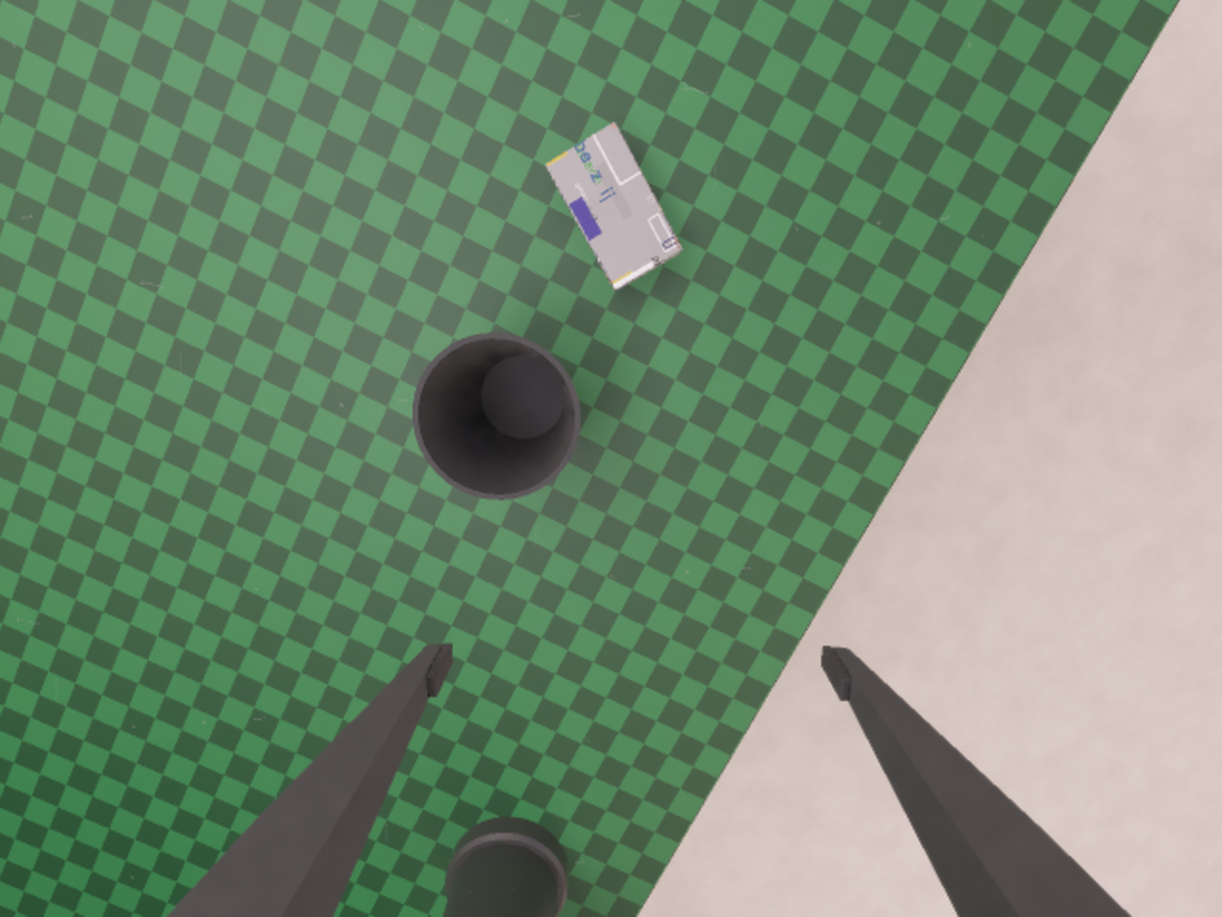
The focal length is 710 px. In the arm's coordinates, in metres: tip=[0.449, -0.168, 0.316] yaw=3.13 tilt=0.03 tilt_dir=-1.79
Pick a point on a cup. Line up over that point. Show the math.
Cup: pixel (497, 415)
Going straight down, the gripper lands at: (623, 438)
Error right in the image ≈ -0.083 m
Error up in the image ≈ 0.016 m
Image right, in the arm's axes = (cos(yaw), sin(yaw)) = (cos(3.13), sin(3.13)) = (-1.000, 0.012)
Image up, in the arm's axes = (-sin(yaw), cos(yaw)) = (-0.012, -1.000)
Move = error right × image right + error up × image up = -0.083 × (-1.000, 0.012) + 0.016 × (-0.012, -1.000) = (0.083, -0.017) m
Goal = tip + move = (0.449, -0.168) + (0.083, -0.017) = (0.532, -0.185) m
Distance to move = √(0.083² + (-0.017)²) = 0.085 m
Already lined up (within 0.02 m)? 0.085 ≥ 0.02, so no
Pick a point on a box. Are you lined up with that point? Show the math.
Box: pixel (613, 207)
Going straight down, the gripper lands at: (623, 438)
Error right in the image ≈ -0.007 m
Error up in the image ≈ 0.143 m
Image right, in the arm's axes = (cos(yaw), sin(yaw)) = (cos(3.13), sin(3.13)) = (-1.000, 0.012)
Image up, in the arm's axes = (-sin(yaw), cos(yaw)) = (-0.012, -1.000)
Move = error right × image right + error up × image up = -0.007 × (-1.000, 0.012) + 0.143 × (-0.012, -1.000) = (0.005, -0.143) m
Goal = tip + move = (0.449, -0.168) + (0.005, -0.143) = (0.454, -0.311) m
Distance to move = √(0.005² + (-0.143)²) = 0.143 m
Lined up (within 0.02 m)? 0.143 ≥ 0.02, so no
